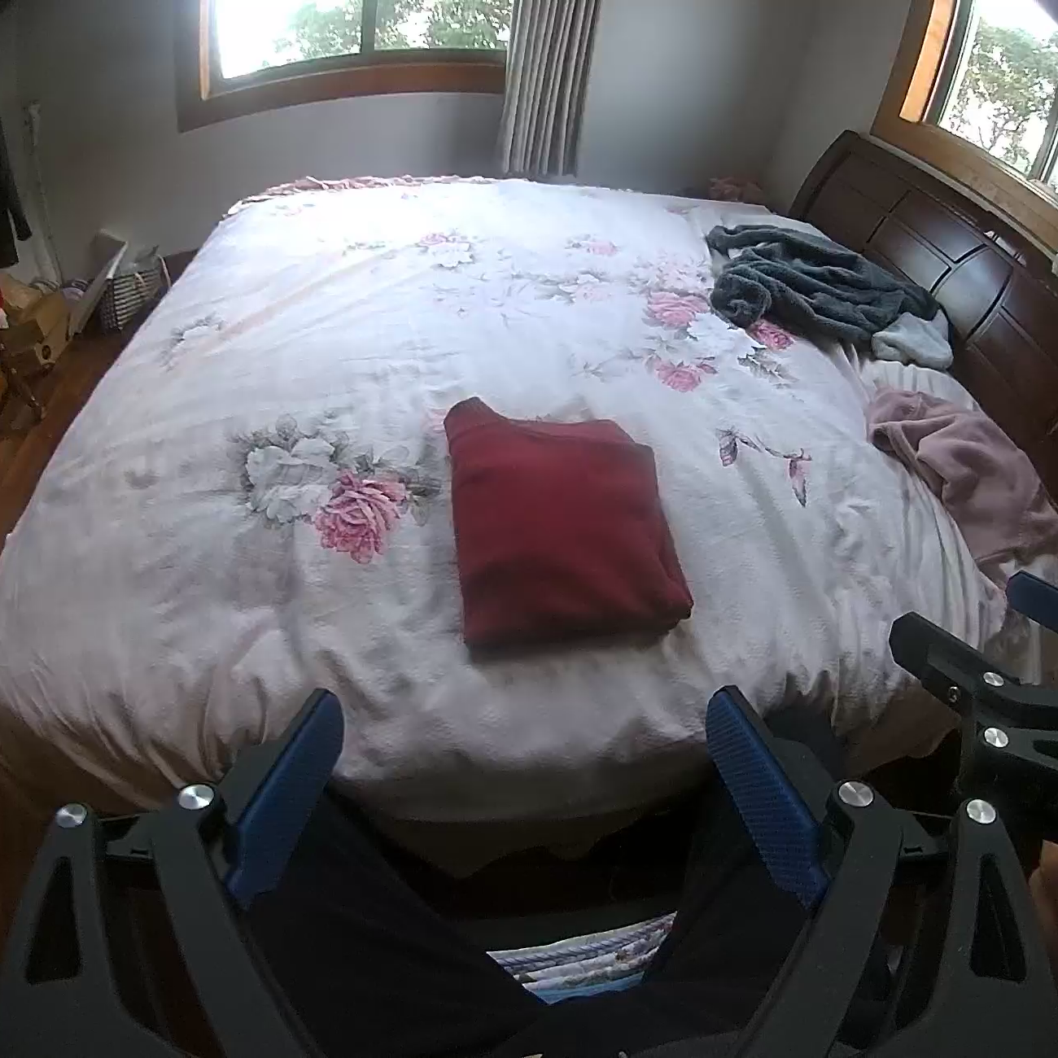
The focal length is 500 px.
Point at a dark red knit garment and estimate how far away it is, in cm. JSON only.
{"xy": [562, 531], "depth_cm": 51.3}
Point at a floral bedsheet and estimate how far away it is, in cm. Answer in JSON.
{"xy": [232, 538], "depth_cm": 49.7}
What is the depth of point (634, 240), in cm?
109.7
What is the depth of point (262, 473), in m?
0.56
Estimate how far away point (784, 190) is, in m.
1.53
